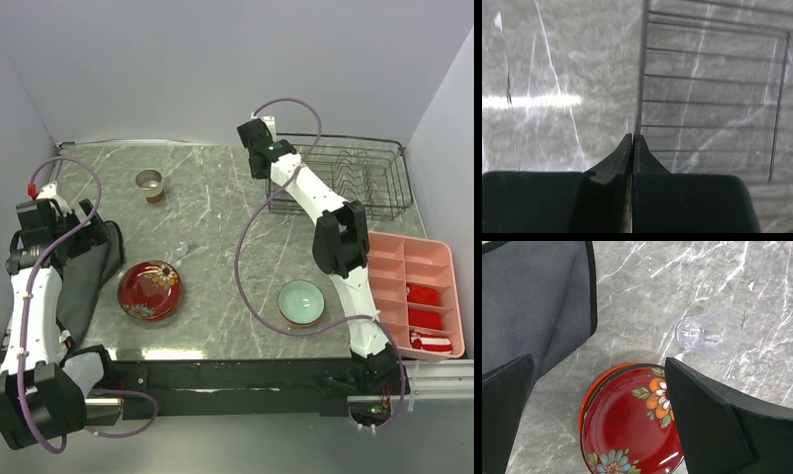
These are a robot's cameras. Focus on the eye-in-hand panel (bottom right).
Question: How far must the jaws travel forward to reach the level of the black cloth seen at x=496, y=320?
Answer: About 9.6 cm along the axis.

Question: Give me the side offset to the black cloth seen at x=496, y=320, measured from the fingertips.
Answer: Best guess: 12.2 cm left.

